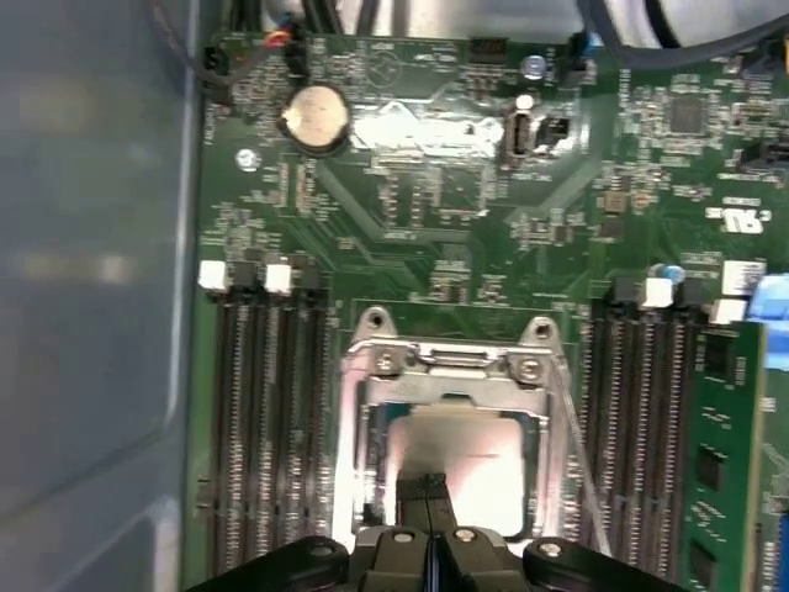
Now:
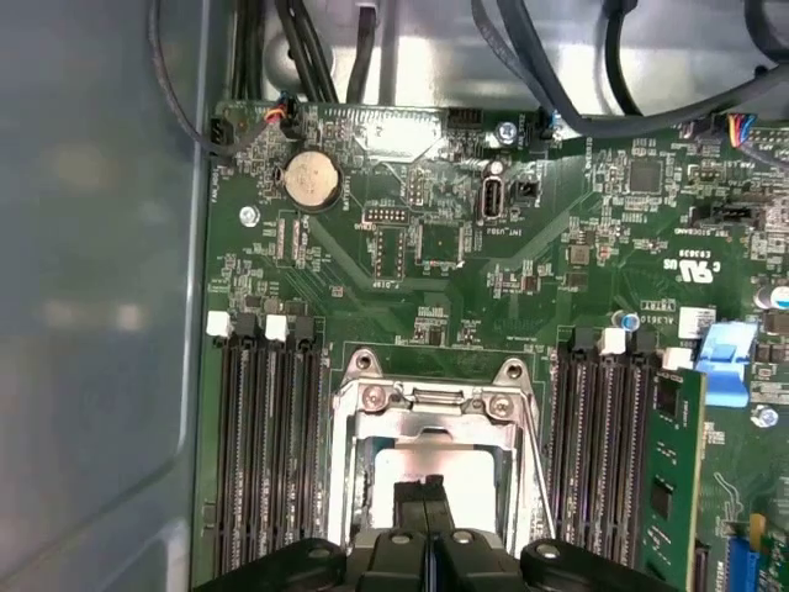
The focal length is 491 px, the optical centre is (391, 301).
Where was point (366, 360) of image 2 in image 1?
[378, 320]
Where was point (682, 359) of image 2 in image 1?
[734, 312]
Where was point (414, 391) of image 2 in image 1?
[432, 353]
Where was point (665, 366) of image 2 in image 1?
[713, 321]
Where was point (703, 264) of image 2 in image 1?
[751, 213]
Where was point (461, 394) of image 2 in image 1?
[485, 355]
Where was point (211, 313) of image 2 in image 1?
[205, 263]
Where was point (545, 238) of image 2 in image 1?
[576, 184]
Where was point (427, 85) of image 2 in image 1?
[445, 16]
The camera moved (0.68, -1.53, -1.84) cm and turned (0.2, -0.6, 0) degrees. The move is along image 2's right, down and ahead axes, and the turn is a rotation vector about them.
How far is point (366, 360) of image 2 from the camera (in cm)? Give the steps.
Match in image 1: (378, 320)
Lens distortion: small
Corrected for the turn = (378, 320) rotated by (-0.2, 0.6, 0) degrees = (383, 322)
Shift in y = 322 − 360 = -38 px
Pixels from centre = 322 − 301 = 21 px
Depth = (focal length × move down − pixels from centre × move ahead) ÷ shift = (491 × (-1.53) − 21 × (-1.84)) ÷ (-38) = (-751.23 − (-38.64)) ÷ (-38) = -712.59 ÷ (-38) = 18.8 cm
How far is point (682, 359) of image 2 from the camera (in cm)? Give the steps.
Match in image 1: (734, 312)
Lens distortion: small
Corrected for the turn = (734, 312) rotated by (-0.2, 0.6, 0) degrees = (742, 314)
Shift in x = 742 − 682 = 60 px
Pixels from centre = 742 − 391 = 351 px
Depth = (focal length × move right − pixels from centre × move ahead) ÷ shift = (491 × 0.68 − 351 × (-1.84)) ÷ 60 = (333.88 − (-645.84)) ÷ 60 = 979.72 ÷ 60 = 16.3 cm
